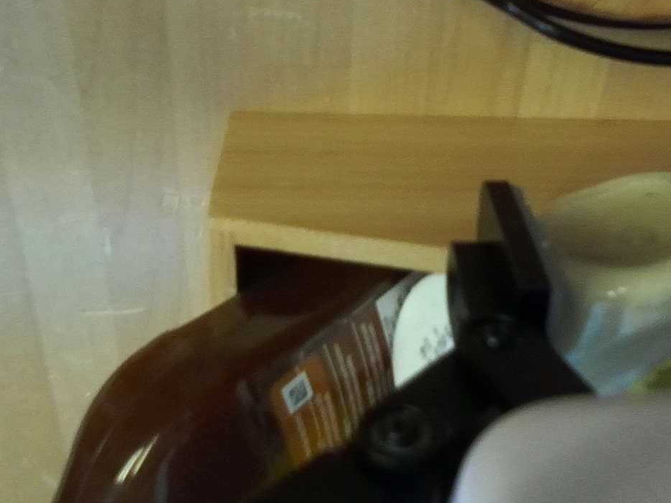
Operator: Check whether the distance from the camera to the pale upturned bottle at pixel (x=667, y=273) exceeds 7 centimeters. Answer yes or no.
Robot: Yes.
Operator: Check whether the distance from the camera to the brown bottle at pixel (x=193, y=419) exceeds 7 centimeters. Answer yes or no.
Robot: Yes.
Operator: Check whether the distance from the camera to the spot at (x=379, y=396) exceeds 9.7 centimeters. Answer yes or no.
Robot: Yes.
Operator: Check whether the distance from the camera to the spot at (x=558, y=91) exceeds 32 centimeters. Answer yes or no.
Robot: No.
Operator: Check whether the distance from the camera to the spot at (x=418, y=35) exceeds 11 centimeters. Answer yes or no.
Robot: Yes.
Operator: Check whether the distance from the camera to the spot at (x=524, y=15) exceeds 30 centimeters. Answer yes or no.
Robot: No.
